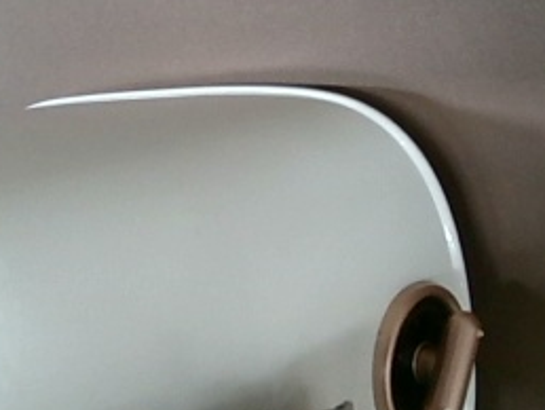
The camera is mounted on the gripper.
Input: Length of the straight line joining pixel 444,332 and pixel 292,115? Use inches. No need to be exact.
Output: 3
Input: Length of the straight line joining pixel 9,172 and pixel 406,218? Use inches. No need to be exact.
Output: 4
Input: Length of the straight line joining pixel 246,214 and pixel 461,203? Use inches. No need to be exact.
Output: 3
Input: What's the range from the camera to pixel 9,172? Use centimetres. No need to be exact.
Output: 17
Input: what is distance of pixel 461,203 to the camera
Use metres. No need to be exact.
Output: 0.24
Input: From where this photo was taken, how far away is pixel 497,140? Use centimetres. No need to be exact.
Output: 22
